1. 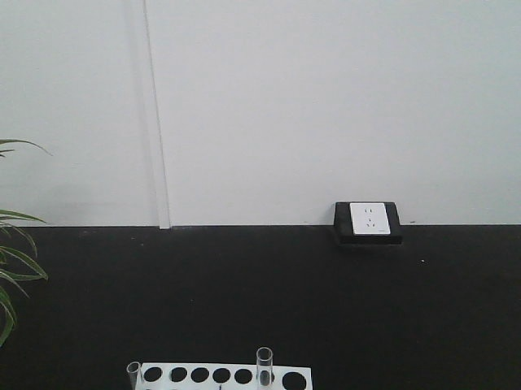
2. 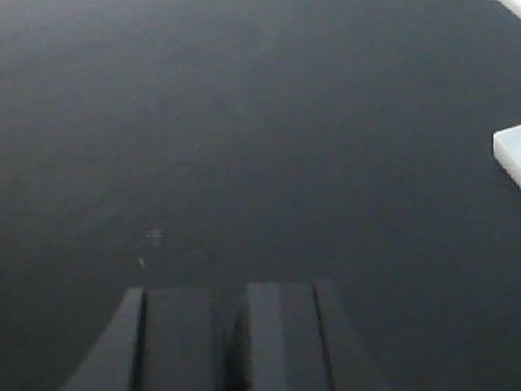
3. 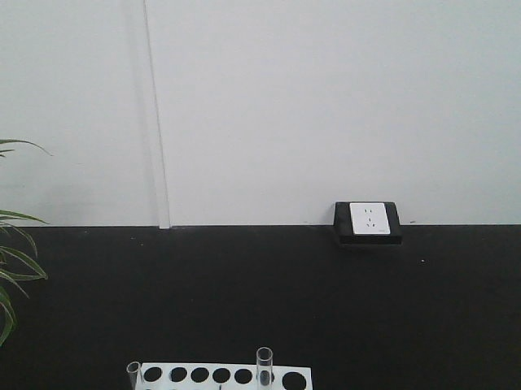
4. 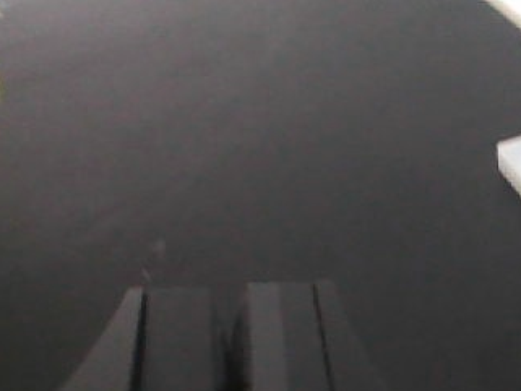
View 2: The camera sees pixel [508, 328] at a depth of 11.7 inches.
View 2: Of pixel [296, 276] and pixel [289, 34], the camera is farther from pixel [289, 34].
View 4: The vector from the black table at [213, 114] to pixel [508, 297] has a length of 9.1 inches.
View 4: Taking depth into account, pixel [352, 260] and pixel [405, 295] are 1.3 inches apart.
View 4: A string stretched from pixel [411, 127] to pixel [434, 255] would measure 4.0 inches.
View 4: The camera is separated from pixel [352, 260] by 13.9 inches.
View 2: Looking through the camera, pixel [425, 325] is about 12.1 inches away.
